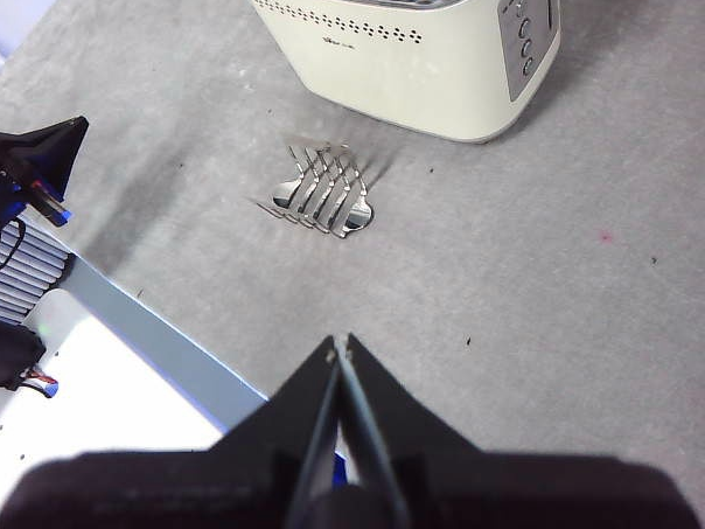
Looking down the gripper's axis, how far ahead of the tips is the toaster? In centimetres, please. Digits only.
Answer: 29.5
Measured only along the gripper's pointing direction, how far away from the fingertips is the button near 522,2? In centimetres, please. Digits only.
Answer: 30.1
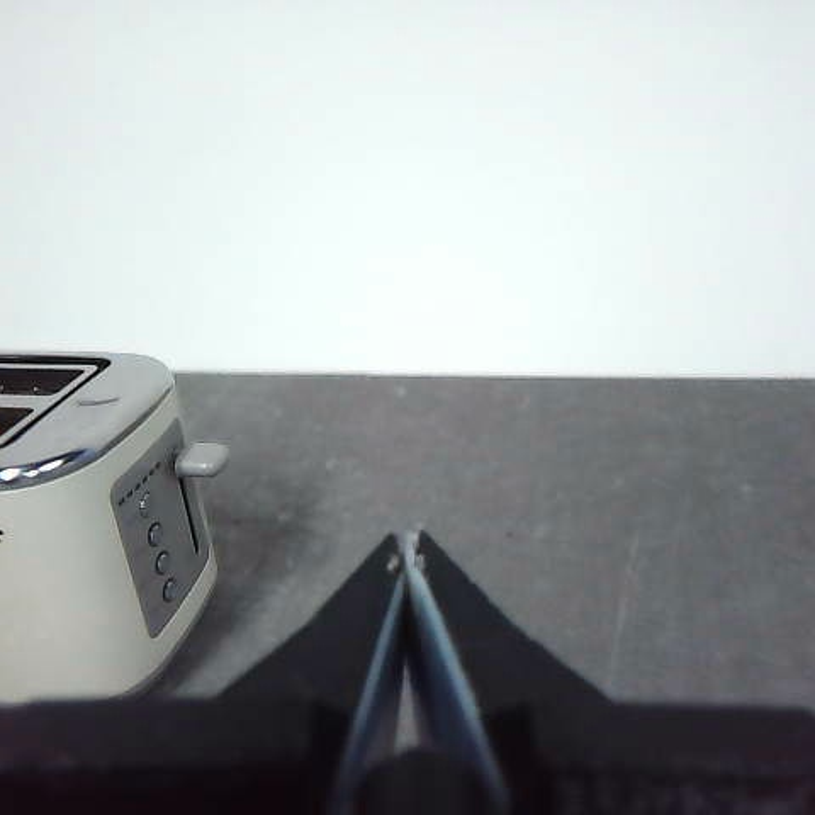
Looking down the gripper's axis, how far ahead of the tips is the toaster? In centimetres, please. Digits only.
Answer: 23.7
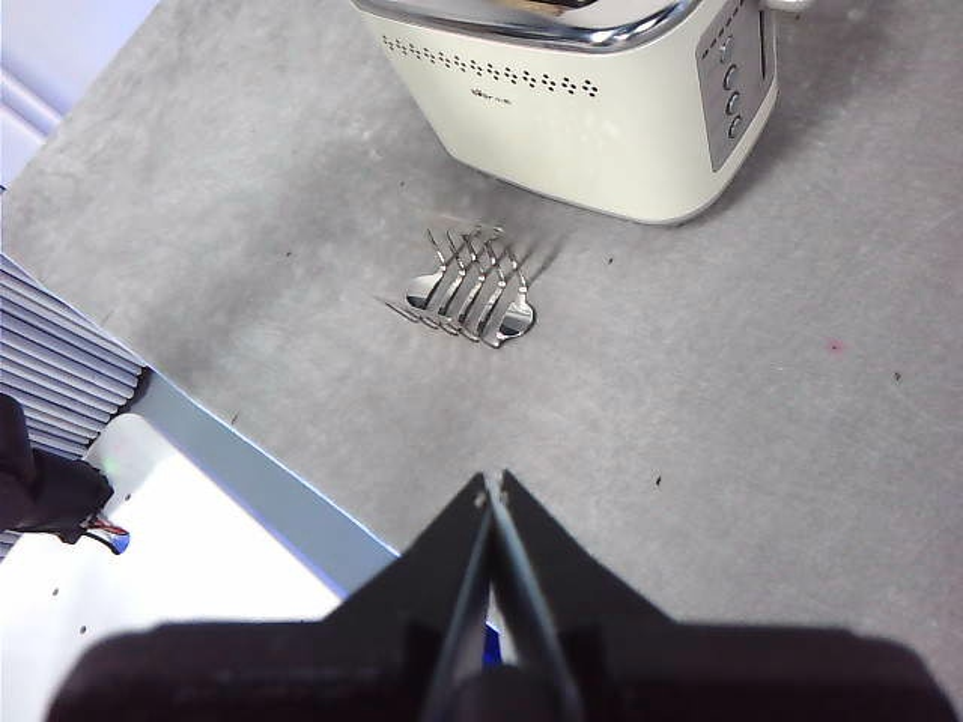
Looking down the gripper's axis, how far ahead of the tips is the button near 727,44? In centimetres, please. Digits only.
Answer: 30.1
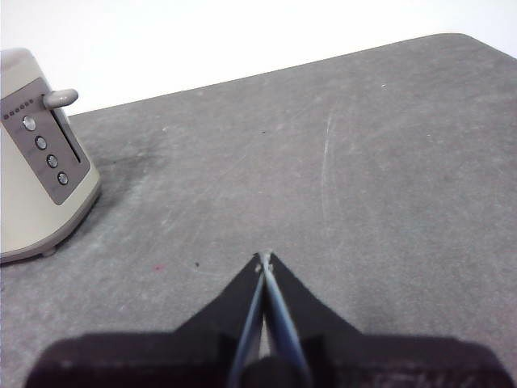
Looking down the gripper's axis, how far ahead of the tips is the toaster? In centimetres, please. Digits only.
Answer: 23.7
